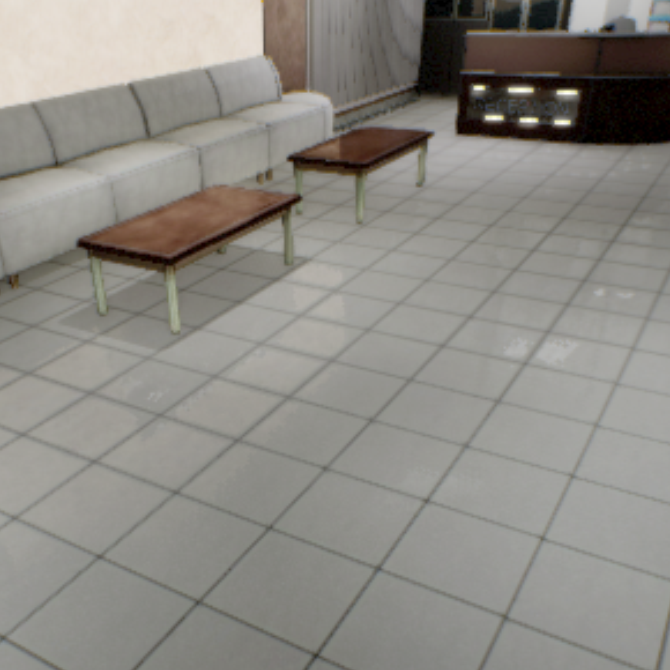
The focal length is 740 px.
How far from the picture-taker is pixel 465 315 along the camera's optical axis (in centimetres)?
508

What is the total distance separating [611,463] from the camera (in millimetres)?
3528

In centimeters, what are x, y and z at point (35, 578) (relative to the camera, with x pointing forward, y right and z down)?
(270, -118, 96)

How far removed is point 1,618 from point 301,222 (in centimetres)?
500

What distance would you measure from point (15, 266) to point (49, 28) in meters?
2.32

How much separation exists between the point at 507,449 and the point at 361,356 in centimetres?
119

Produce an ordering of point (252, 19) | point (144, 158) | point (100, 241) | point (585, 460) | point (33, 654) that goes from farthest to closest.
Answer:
point (252, 19)
point (144, 158)
point (100, 241)
point (585, 460)
point (33, 654)

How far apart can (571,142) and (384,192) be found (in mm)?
3180

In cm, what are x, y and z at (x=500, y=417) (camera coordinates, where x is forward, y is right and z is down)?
(389, 84, 45)

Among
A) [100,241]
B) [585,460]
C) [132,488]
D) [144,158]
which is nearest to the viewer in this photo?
[132,488]

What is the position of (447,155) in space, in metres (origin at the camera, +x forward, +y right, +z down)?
(9.43, 1.29, -2.06)

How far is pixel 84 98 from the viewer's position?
22.0 ft

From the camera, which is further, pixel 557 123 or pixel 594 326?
pixel 557 123

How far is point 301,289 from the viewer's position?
549cm

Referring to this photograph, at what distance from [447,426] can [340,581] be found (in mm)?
1269

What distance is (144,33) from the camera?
7490mm

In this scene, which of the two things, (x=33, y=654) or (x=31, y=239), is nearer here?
(x=33, y=654)

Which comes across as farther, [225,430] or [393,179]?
[393,179]

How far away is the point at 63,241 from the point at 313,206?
8.52 ft

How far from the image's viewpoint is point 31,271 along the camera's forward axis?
5.83 m

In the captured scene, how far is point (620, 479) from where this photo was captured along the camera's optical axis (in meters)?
3.41

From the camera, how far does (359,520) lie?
309 cm

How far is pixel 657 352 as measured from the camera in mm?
4601
